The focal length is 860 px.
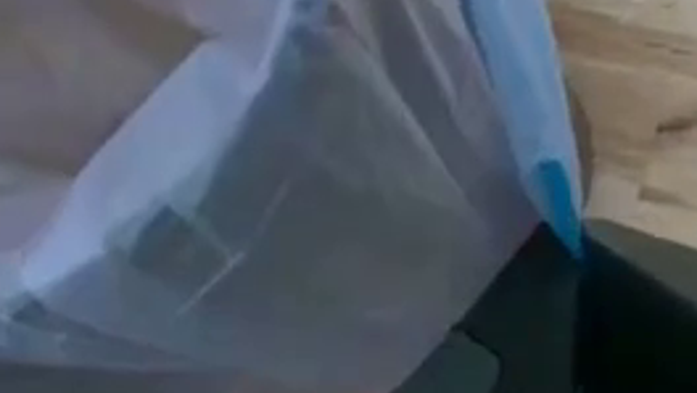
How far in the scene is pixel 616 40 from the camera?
276mm

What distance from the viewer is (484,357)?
7.1 centimetres

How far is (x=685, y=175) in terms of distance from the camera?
26.2 centimetres

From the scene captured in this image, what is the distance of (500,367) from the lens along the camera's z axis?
6.8 centimetres

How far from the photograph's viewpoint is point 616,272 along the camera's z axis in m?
0.087

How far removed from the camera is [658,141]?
26.7 centimetres
